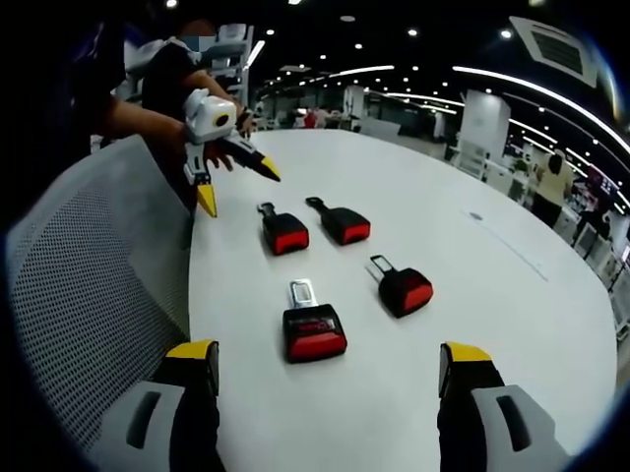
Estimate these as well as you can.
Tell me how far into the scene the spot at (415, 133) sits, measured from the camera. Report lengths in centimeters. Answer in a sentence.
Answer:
The camera sees the spot at (415, 133) at a depth of 473.2 cm.
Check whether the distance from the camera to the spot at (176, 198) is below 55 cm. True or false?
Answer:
True
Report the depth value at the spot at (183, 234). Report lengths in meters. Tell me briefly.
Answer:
The spot at (183, 234) is at a depth of 0.303 m.
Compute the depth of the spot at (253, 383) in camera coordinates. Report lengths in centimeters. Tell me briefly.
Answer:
The depth of the spot at (253, 383) is 14.0 cm.
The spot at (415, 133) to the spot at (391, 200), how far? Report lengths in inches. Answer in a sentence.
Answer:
The actual distance between the spot at (415, 133) and the spot at (391, 200) is close to 226.0 in.
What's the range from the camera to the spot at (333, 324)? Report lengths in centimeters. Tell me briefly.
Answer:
The spot at (333, 324) sits 16.6 cm from the camera.
